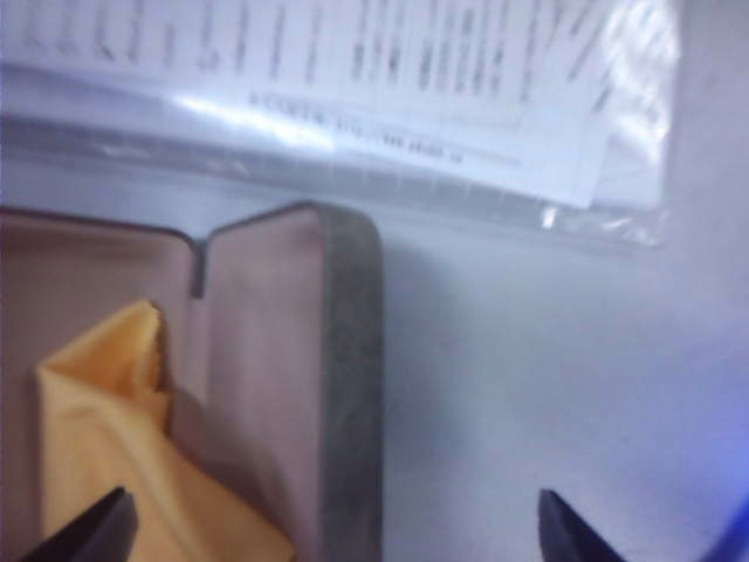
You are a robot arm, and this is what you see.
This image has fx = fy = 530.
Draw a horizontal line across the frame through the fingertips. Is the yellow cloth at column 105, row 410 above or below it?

above

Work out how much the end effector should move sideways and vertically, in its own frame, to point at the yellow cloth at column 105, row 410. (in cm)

6.7 centimeters to the left, then 2.1 centimeters down

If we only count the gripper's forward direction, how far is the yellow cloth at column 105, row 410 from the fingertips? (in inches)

1.7 inches

